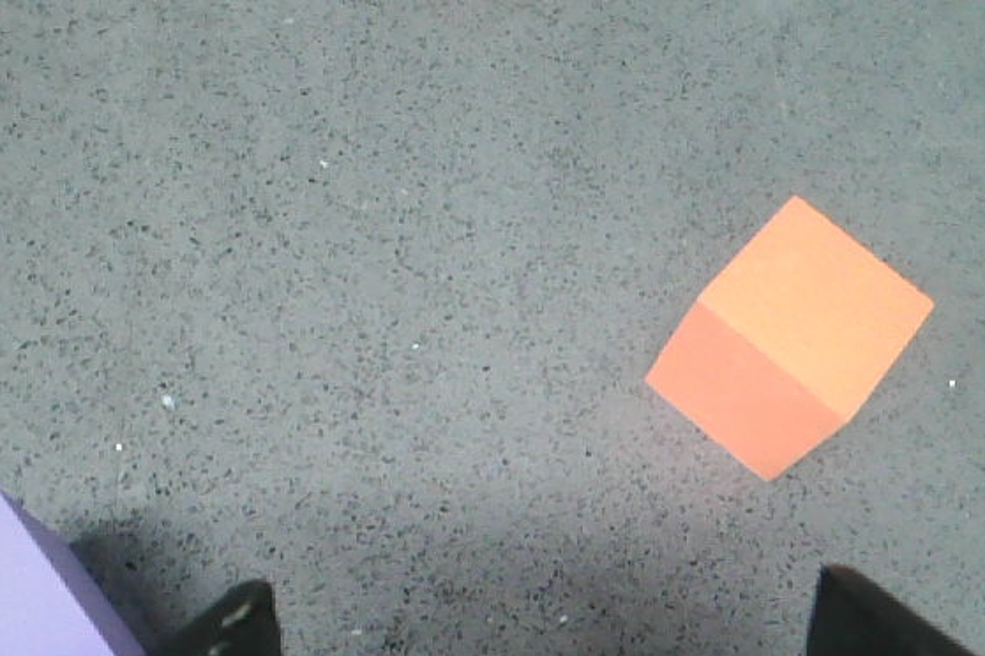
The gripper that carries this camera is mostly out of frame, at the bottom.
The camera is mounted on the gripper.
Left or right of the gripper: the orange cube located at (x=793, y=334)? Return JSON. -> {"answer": "right"}
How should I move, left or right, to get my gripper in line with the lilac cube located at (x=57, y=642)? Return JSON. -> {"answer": "left"}
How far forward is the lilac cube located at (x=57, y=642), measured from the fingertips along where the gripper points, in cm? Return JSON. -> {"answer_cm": 7.0}
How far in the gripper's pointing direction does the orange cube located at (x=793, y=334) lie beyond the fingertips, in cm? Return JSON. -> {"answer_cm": 16.7}
